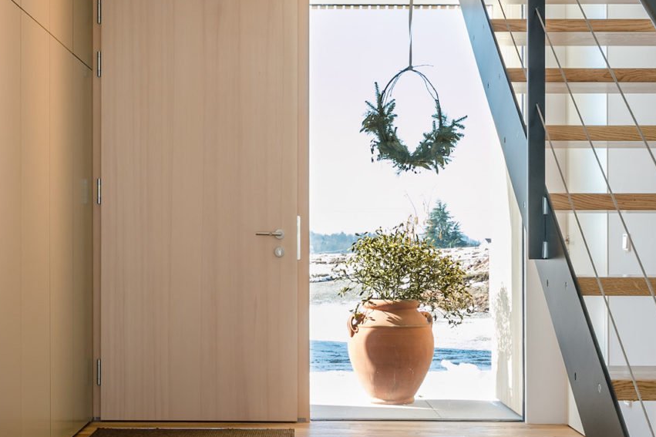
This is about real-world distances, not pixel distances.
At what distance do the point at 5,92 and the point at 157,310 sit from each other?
5.41ft

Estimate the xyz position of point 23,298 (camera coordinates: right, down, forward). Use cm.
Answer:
(-121, 32, 313)

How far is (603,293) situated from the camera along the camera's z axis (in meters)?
1.94

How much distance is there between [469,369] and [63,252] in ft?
9.74

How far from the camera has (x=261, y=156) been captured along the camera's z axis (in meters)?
4.30

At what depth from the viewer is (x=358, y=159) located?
5433 millimetres

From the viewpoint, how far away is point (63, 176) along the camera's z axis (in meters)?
3.72

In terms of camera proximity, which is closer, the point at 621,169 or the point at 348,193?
the point at 621,169

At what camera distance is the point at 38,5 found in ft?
11.0

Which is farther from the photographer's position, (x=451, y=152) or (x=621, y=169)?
(x=451, y=152)

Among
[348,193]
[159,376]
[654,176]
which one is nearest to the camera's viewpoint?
[654,176]

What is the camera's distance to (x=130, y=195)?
14.0ft

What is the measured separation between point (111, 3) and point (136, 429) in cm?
226

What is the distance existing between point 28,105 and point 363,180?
267 cm

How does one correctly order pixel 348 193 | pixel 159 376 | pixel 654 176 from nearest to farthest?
pixel 654 176 → pixel 159 376 → pixel 348 193

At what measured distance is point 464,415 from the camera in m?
4.45

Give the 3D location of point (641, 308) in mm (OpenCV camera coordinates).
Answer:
(1321, 381, 3480)

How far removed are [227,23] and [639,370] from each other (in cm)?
299

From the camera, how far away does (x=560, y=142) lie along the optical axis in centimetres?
239

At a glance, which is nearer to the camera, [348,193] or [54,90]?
[54,90]

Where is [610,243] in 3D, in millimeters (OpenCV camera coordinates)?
(1308, 118, 3816)

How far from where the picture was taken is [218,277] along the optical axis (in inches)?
168

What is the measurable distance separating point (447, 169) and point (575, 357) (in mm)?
3513
